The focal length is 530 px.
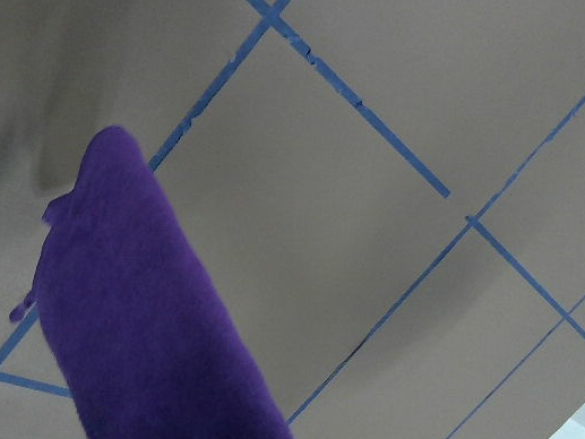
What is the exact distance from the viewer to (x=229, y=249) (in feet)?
1.701

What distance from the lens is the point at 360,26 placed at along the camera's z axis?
0.459 meters

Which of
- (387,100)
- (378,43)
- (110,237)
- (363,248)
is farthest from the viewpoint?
(363,248)

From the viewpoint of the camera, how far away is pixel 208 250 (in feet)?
1.666

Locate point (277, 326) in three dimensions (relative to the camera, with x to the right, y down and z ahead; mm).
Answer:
(-17, 123, 610)

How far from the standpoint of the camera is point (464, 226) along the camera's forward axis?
0.677 metres

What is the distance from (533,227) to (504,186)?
0.390 feet

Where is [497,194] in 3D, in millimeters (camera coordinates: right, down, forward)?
(257, -32, 673)

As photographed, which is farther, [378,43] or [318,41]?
[378,43]

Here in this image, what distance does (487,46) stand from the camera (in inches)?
21.28

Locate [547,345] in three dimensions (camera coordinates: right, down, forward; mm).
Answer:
(459, 228, 976)

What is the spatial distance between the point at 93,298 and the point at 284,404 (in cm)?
45.1

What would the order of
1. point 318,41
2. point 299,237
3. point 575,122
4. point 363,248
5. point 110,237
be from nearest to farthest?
point 110,237
point 318,41
point 299,237
point 363,248
point 575,122

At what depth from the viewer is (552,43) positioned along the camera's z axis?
22.93 inches

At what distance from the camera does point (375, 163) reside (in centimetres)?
55.0

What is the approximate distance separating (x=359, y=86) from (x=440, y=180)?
7.10 inches

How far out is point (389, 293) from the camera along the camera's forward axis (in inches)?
26.68

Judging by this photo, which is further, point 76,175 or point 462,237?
point 462,237

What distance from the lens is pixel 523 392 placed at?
3.401 feet

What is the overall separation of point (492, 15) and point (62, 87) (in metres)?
0.406

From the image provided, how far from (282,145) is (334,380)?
0.376 m

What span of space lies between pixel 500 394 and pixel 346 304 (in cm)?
51.7

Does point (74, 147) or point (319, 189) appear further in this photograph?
point (319, 189)
